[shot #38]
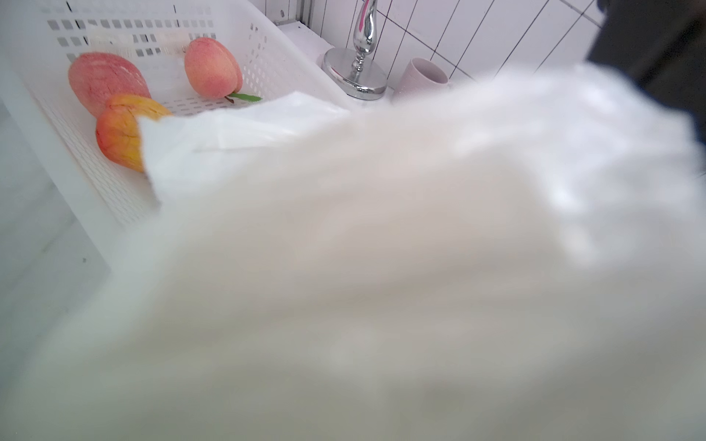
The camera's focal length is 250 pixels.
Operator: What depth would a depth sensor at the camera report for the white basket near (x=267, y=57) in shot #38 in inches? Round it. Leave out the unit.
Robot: 14
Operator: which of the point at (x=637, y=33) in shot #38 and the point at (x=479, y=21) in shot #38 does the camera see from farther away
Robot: point at (x=479, y=21) in shot #38
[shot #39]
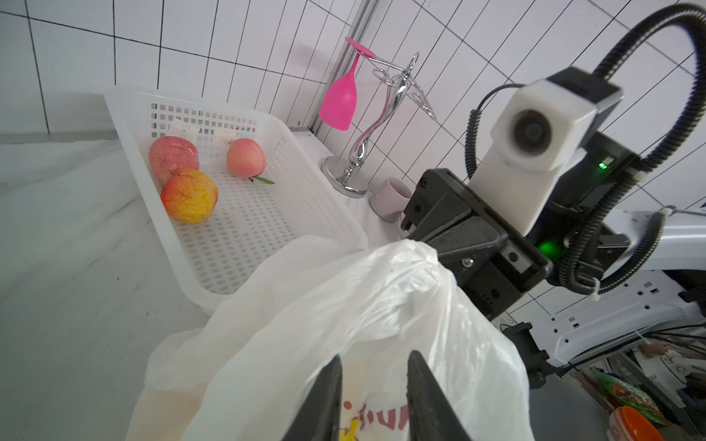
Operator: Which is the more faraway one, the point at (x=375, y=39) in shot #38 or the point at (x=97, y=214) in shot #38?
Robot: point at (x=375, y=39) in shot #38
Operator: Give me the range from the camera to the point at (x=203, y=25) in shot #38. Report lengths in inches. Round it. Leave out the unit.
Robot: 13
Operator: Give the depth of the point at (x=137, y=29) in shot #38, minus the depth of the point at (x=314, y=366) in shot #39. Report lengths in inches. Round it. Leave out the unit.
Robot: 8
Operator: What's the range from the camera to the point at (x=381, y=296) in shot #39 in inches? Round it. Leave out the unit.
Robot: 4
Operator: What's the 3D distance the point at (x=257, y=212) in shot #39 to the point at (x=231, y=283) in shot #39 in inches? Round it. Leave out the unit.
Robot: 6
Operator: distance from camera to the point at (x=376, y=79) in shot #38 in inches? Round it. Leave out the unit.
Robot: 21
